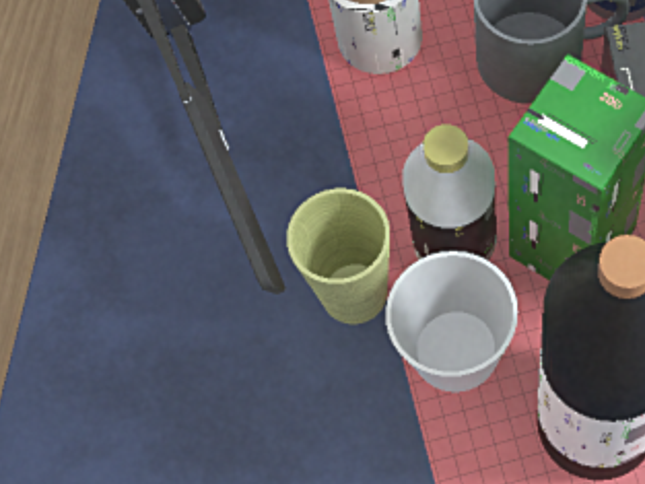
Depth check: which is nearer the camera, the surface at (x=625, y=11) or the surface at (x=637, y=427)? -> the surface at (x=637, y=427)
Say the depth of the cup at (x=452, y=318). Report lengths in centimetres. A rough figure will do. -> around 108 centimeters
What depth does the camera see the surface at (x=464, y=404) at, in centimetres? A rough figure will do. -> around 106 centimeters
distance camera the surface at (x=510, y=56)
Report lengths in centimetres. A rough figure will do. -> around 109 centimeters
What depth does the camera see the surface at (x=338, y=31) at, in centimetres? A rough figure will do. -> around 114 centimeters
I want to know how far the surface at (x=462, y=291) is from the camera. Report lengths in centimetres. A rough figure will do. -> around 106 centimeters
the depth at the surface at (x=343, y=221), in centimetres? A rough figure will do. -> around 105 centimeters
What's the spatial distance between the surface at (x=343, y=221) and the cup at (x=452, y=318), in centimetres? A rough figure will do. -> around 11 centimeters
